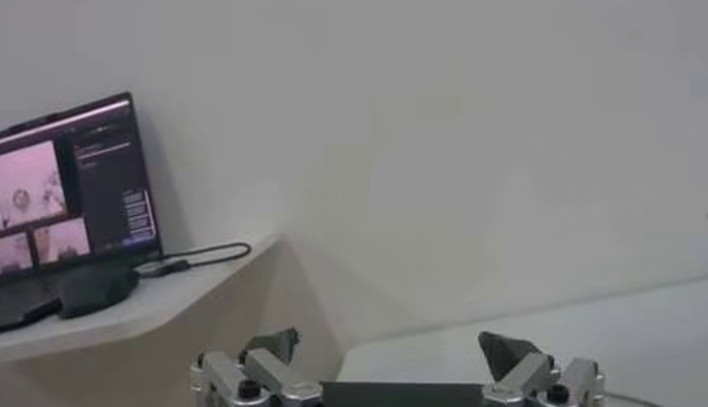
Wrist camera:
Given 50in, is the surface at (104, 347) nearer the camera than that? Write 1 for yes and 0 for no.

1

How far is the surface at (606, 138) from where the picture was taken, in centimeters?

About 63.7cm from the camera.

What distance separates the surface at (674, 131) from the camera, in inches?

Roughly 24.5in from the viewpoint.

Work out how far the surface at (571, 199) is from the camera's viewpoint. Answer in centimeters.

The surface at (571, 199) sits about 65.2cm away.

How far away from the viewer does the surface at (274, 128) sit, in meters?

Looks like 0.709m.

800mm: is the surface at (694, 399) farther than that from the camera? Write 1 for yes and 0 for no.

0

